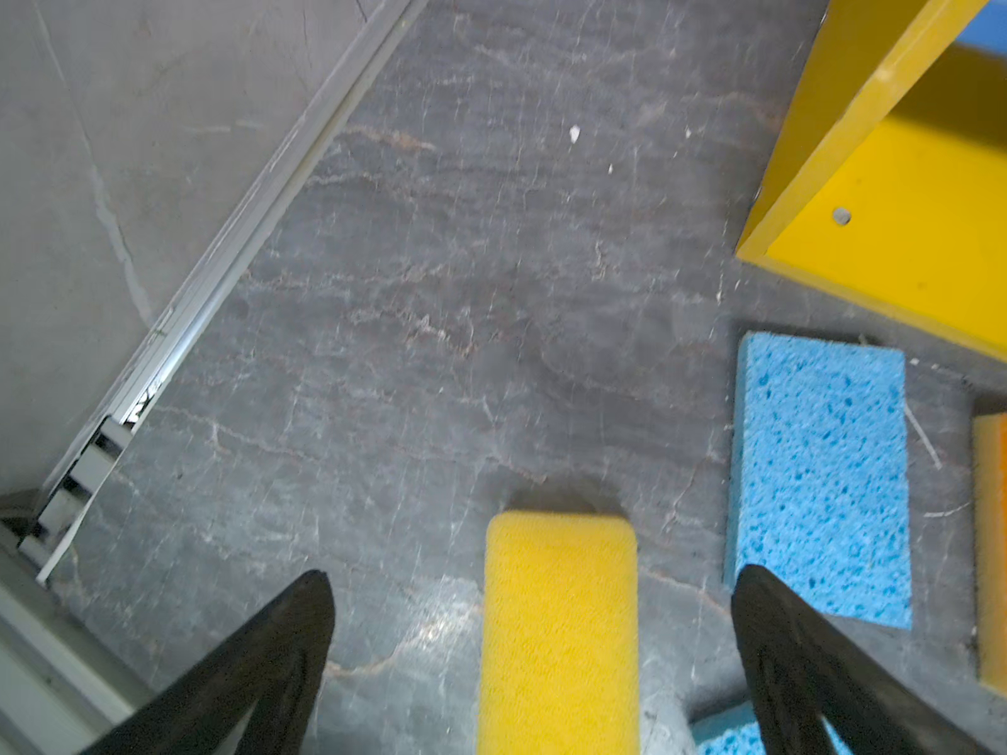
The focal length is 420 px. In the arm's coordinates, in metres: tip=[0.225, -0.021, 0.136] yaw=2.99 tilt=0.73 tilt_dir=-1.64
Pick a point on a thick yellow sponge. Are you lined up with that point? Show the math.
Thick yellow sponge: at (561, 580)
Going straight down, the gripper lands at: (545, 540)
Offset right in the image ≈ 0.006 m
Offset up in the image ≈ -0.015 m
Image right, in the arm's axes = (cos(yaw), sin(yaw)) = (cos(2.99), sin(2.99)) = (-0.989, 0.151)
Image up, in the arm's axes = (-sin(yaw), cos(yaw)) = (-0.151, -0.989)
Move = offset right * image right + offset up * image up = 0.006 * (-0.989, 0.151) + (-0.015) * (-0.151, -0.989) = (-0.004, 0.016) m
Goal = tip + move = (0.225, -0.021) + (-0.004, 0.016) = (0.221, -0.005) m
Length of the move = sqrt((-0.004)^2 + 0.016^2) = 0.016 m
Lined up (within 0.02 m)? 0.016 < 0.02, so yes
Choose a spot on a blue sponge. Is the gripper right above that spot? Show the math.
Blue sponge: at (817, 520)
Going straight down, the gripper lands at: (545, 540)
Offset right in the image ≈ 0.127 m
Offset up in the image ≈ 0.007 m
Image right, in the arm's axes = (cos(yaw), sin(yaw)) = (cos(2.99), sin(2.99)) = (-0.989, 0.151)
Image up, in the arm's axes = (-sin(yaw), cos(yaw)) = (-0.151, -0.989)
Move = offset right * image right + offset up * image up = 0.127 * (-0.989, 0.151) + 0.007 * (-0.151, -0.989) = (-0.127, 0.012) m
Goal = tip + move = (0.225, -0.021) + (-0.127, 0.012) = (0.098, -0.009) m
Length of the move = sqrt((-0.127)^2 + 0.012^2) = 0.128 m
Lined up (within 0.02 m)? 0.128 >= 0.02, so no
